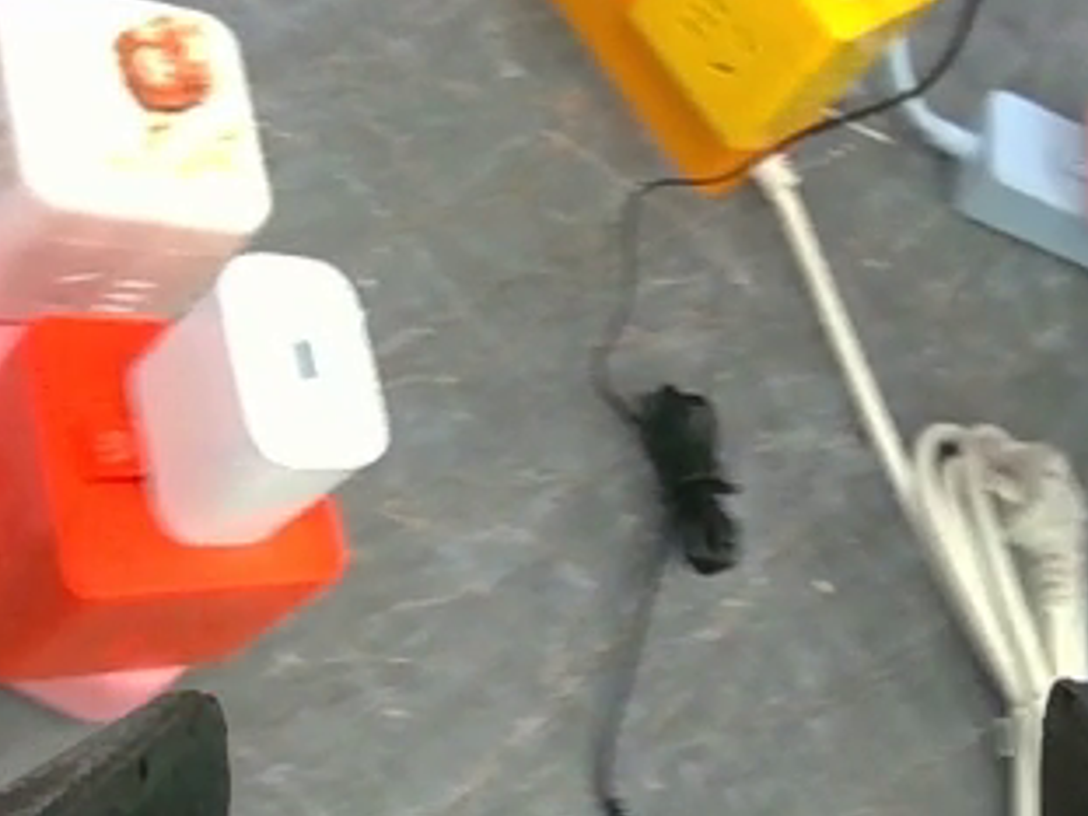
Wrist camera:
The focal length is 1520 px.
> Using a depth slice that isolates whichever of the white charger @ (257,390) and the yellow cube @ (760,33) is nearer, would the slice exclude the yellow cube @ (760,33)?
yes
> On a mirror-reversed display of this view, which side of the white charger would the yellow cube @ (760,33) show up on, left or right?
left
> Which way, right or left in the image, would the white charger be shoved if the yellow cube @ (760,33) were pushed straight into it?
left
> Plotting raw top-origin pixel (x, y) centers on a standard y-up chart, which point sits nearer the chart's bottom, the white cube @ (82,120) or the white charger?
the white cube
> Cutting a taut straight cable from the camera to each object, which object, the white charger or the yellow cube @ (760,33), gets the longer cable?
the yellow cube
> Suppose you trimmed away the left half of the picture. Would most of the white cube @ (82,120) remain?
no
